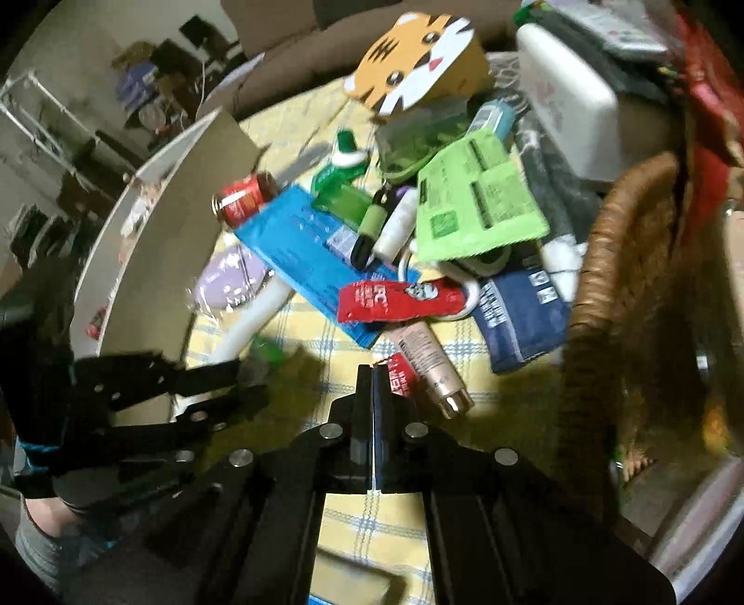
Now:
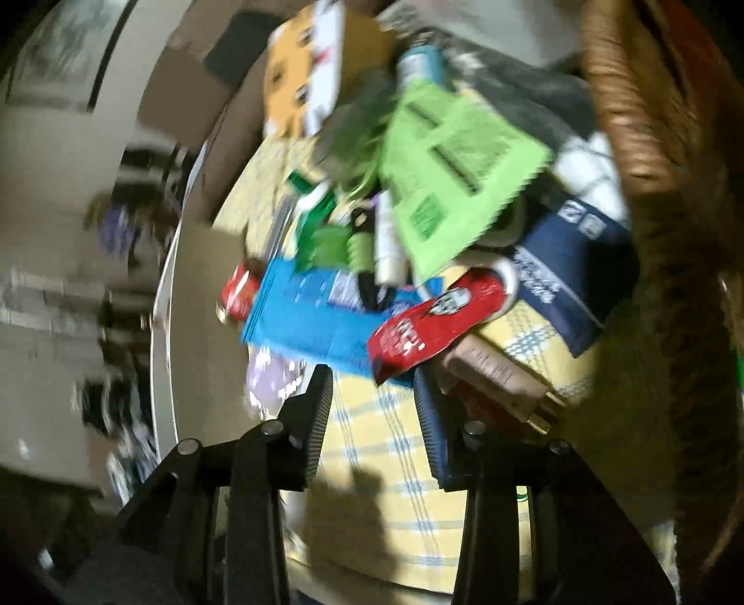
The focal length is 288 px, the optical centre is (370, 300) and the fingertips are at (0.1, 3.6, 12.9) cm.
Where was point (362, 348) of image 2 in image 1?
[334, 291]
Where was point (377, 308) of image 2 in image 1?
[362, 268]
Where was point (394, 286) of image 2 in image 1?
[381, 259]
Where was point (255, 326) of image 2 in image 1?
[252, 231]
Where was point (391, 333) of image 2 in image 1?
[367, 290]
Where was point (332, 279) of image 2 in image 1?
[336, 228]
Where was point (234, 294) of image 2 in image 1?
[235, 196]
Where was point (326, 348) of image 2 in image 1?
[304, 277]
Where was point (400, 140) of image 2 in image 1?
[448, 161]
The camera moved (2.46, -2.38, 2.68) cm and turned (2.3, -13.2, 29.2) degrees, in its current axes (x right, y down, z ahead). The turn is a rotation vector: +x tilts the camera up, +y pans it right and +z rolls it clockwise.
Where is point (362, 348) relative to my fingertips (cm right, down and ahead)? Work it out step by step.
In image 1: (334, 291)
Lens distortion: small
With the camera's turn undone = (334, 291) rotated by (-2.3, 13.2, -29.2) degrees = (401, 304)
Parallax in y = 304 - 348 = -44 px
Pixels from centre = 304 - 300 = 4 px
Depth = (focal length * move down - pixels from centre * move ahead) / parallax = (288 * (-2.38) - 4 * 2.68) / (-44) = (-685.44 - 10.72) / (-44) = -696.16 / (-44) = 15.8 cm
Right of the camera = (x - centre x) * depth / focal length = (362 - 370) * 15.8 / 288 = -0.4 cm
Down from the camera = (y - centre y) * depth / focal length = (348 - 300) * 15.8 / 288 = 2.6 cm
From the fingertips = (right, down, depth) - fingertips = (-0.4, 2.6, 15.8) - (0.1, 3.6, 12.9) = (-0.5, -1.0, 2.9) cm
Would the fingertips close on that exact spot? no
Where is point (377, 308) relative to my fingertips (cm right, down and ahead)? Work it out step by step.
In image 1: (362, 268)
Lens distortion: small
With the camera's turn undone = (362, 268) rotated by (-2.3, 13.2, -29.2) degrees = (414, 270)
Parallax in y = 270 - 308 = -38 px
Pixels from centre = 270 - 300 = -30 px
Depth = (focal length * move down - pixels from centre * move ahead) / parallax = (288 * (-2.38) - (-30) * 2.68) / (-38) = (-685.44 - (-80.4)) / (-38) = -605.04 / (-38) = 15.9 cm
Right of the camera = (x - centre x) * depth / focal length = (377 - 370) * 15.9 / 288 = 0.4 cm
Down from the camera = (y - centre y) * depth / focal length = (308 - 300) * 15.9 / 288 = 0.4 cm
From the fingertips = (right, down, depth) - fingertips = (0.4, 0.4, 15.9) - (0.1, 3.6, 12.9) = (0.3, -3.2, 3.0) cm
Would the fingertips close on that exact spot? no
